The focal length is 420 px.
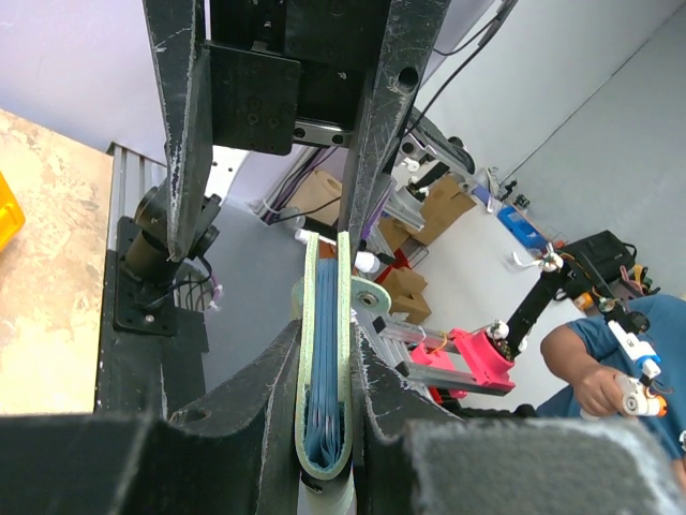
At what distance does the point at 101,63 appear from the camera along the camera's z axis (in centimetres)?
61.6

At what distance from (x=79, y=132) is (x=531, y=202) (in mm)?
2888

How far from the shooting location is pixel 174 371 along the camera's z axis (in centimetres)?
46.6

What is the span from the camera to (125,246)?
0.546 meters

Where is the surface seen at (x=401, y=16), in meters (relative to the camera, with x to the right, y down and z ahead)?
(0.018, -0.087, 0.148)

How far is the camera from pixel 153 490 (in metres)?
0.041

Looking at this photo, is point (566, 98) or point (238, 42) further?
point (566, 98)

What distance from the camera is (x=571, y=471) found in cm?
3.1

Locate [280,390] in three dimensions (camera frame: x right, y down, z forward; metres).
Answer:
(-0.015, 0.029, 0.093)

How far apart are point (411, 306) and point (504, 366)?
74.25 inches

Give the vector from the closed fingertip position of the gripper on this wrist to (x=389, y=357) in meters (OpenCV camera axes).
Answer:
(0.086, 0.165, 0.673)

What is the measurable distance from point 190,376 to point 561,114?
3.169 metres

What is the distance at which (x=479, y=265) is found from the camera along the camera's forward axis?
2830 mm

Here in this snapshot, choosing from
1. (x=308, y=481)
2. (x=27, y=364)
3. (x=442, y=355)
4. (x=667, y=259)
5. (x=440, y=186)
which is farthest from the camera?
(x=440, y=186)

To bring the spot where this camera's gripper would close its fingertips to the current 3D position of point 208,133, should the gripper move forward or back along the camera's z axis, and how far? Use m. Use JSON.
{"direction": "forward", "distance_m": 0.027}

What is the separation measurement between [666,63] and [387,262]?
8.697 ft

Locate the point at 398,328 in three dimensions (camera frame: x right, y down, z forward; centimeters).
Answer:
(10.2, 14.2, 88.0)

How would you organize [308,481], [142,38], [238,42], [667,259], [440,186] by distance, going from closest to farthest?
[308,481] → [238,42] → [142,38] → [667,259] → [440,186]

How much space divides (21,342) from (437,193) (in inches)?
106.04

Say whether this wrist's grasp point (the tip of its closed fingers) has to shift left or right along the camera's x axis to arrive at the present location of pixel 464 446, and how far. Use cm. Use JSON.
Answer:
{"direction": "right", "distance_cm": 1.7}

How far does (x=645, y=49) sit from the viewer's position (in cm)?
272.6

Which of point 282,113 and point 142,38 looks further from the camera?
point 142,38

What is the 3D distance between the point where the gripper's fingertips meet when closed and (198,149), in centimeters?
8.4

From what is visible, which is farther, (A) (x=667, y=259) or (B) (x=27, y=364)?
(A) (x=667, y=259)

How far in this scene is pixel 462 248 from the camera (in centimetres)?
295.6

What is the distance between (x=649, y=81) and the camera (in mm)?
2656

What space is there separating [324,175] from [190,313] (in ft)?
1.566
